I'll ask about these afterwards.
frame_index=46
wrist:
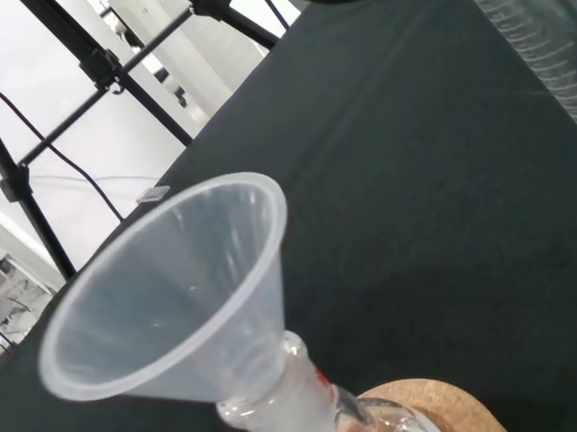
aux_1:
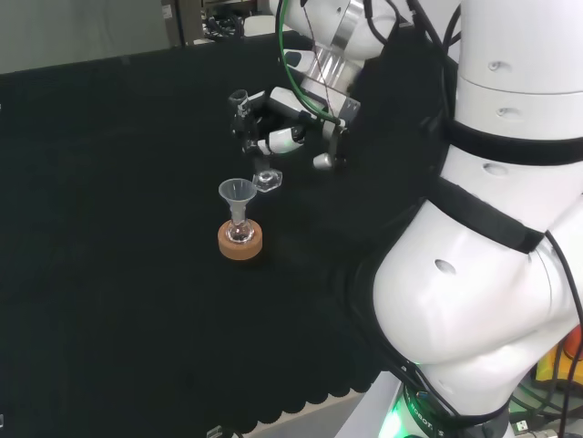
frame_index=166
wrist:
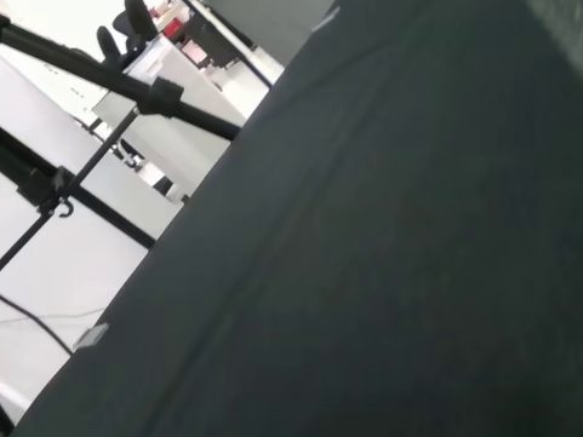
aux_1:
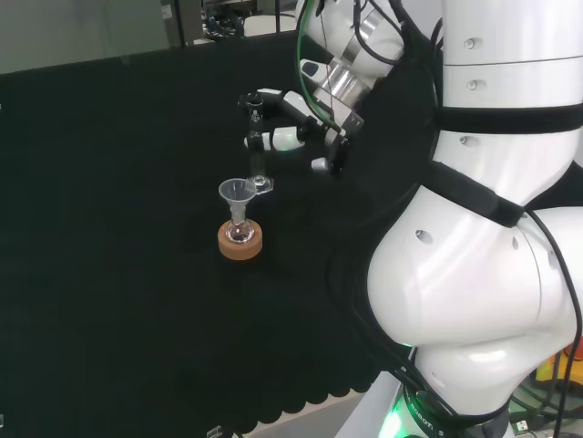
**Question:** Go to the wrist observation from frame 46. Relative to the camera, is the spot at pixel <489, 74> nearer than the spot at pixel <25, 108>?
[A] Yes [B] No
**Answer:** A

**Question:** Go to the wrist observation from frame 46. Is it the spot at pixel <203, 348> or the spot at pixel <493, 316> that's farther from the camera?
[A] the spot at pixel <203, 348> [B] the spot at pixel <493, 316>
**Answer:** B

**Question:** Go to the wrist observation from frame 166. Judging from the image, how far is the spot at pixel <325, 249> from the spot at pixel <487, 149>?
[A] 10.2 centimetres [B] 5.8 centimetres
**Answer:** A

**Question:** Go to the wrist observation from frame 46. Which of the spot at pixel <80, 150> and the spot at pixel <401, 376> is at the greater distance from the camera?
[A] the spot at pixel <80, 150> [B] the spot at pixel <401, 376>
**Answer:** A

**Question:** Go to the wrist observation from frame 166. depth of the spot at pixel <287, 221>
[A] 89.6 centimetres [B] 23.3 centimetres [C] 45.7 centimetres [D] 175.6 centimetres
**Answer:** C

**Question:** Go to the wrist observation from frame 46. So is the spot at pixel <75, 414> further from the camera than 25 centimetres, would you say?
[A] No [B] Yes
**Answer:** B

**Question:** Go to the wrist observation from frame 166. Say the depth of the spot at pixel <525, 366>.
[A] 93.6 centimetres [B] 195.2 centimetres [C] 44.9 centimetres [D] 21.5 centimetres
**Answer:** D

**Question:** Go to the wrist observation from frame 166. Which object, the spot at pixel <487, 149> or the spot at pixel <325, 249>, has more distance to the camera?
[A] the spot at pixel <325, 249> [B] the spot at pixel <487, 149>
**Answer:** A

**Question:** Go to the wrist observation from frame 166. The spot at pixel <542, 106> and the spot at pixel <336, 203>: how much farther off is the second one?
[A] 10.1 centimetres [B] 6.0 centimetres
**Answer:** A

